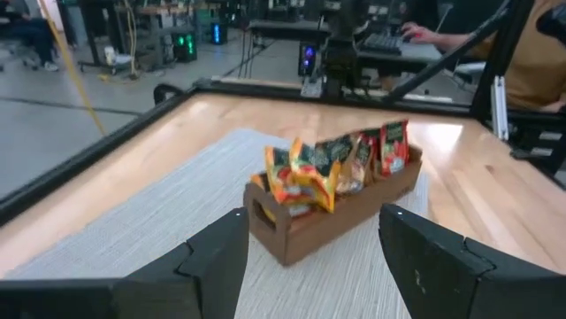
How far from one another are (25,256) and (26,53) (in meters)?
5.274

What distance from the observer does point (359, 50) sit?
3.701ft

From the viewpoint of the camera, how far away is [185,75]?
395.5 cm

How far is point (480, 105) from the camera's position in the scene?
2.254 ft

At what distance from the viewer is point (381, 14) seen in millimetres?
479

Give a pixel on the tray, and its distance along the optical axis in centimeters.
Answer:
(354,208), 32.4 centimeters

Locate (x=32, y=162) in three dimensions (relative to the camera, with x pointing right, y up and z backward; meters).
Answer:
(-1.807, -0.002, -2.023)

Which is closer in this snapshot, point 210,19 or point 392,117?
point 392,117

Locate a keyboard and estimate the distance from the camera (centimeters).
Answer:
(385, 40), 117.9 centimeters

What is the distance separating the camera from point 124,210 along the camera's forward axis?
13.79 inches

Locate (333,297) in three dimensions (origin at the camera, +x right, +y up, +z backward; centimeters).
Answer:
(4.4, -12.3, -26.1)

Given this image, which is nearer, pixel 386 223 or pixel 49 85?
pixel 386 223

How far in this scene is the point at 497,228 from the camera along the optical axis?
0.354m

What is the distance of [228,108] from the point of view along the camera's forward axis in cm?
68.6

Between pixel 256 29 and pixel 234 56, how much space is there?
428.1 centimetres

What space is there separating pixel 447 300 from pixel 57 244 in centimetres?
36.7

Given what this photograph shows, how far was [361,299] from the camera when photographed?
0.260 m

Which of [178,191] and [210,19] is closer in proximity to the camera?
[178,191]

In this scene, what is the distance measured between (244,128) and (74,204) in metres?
0.320
